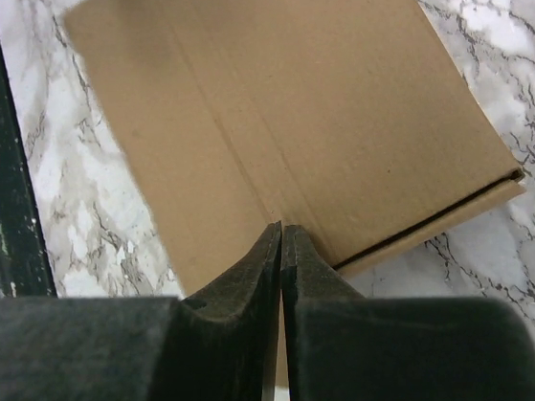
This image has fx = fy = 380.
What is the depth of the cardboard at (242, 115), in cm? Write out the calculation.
True span ~ 13.8 cm
Edges: (131, 166), (432, 29)
Span in pixels = sqrt((432 - 131)**2 + (166 - 29)**2) = 331 px
Depth = focal length * true span / span in pixels = 380 * 13.8 / 331 = 15.8 cm
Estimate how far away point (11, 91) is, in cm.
31.0
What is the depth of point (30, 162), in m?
0.295
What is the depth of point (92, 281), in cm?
26.7
